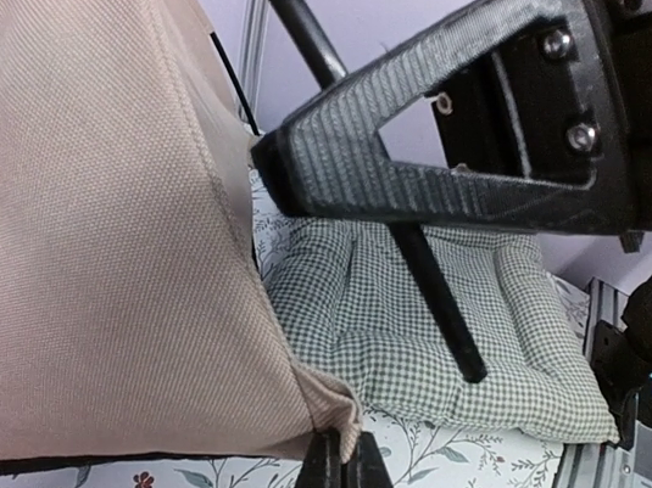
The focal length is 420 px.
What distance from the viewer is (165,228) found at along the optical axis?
76 mm

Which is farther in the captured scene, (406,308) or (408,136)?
(408,136)

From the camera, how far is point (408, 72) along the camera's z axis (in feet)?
0.217

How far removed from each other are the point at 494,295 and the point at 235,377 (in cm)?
42.1

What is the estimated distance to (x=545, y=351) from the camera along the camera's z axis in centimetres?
37.2

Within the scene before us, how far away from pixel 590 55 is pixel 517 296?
0.412 metres

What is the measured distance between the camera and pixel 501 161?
0.097 metres

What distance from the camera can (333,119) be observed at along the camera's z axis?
0.064 metres

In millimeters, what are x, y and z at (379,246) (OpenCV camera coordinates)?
(62, 3, 477)

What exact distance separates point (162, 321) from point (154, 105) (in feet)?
0.144

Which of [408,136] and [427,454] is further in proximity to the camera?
[408,136]

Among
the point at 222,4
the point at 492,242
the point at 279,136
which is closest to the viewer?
the point at 279,136

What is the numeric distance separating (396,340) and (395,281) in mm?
116

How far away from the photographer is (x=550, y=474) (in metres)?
0.301

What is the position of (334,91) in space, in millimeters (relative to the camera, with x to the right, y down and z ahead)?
(1, -25, 64)

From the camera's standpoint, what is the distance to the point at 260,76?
786mm

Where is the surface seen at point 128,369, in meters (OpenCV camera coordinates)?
(-0.044, 0.028, 0.083)

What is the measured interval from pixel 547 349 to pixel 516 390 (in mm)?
85

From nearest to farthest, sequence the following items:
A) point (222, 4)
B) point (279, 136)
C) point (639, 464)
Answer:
point (279, 136)
point (639, 464)
point (222, 4)

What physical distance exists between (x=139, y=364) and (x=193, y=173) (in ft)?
0.145

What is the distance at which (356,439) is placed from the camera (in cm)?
8.6

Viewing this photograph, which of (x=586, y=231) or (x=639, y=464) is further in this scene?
(x=639, y=464)

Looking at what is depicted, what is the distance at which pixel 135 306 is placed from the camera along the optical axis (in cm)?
8.0
